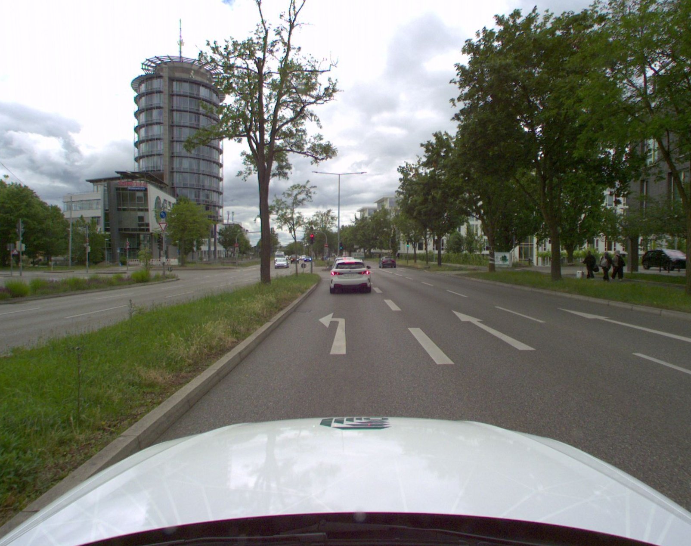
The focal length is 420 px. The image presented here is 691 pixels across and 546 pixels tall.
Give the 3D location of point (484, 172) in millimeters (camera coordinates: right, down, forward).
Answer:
(6196, -4407, 18353)

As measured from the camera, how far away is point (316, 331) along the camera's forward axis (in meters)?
8.77

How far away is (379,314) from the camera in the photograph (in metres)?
10.9

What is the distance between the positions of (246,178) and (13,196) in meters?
58.1

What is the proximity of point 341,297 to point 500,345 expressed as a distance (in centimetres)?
957

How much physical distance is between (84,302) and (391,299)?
12197 mm

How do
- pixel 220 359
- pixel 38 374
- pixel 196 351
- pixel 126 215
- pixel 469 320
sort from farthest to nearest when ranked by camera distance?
1. pixel 126 215
2. pixel 469 320
3. pixel 196 351
4. pixel 220 359
5. pixel 38 374

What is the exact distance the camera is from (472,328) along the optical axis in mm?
8646

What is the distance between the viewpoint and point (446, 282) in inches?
919

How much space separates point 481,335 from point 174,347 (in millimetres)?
5396

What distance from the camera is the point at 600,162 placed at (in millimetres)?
15664

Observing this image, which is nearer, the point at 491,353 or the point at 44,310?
the point at 491,353

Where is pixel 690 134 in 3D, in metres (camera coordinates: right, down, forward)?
(7.69, -3.05, 9.13)

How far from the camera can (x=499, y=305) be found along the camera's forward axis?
1239cm

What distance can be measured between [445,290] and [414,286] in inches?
111

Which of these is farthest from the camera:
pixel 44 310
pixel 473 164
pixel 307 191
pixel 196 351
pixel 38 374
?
pixel 307 191

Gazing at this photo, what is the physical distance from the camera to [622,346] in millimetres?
6711

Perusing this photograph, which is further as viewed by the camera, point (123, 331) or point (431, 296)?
point (431, 296)

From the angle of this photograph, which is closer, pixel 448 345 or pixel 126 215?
pixel 448 345

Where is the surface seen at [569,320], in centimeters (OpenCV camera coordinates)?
(505, 105, 939)

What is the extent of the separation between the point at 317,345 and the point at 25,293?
17.6 metres

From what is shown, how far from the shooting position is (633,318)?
31.0 feet

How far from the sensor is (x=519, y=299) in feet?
45.5
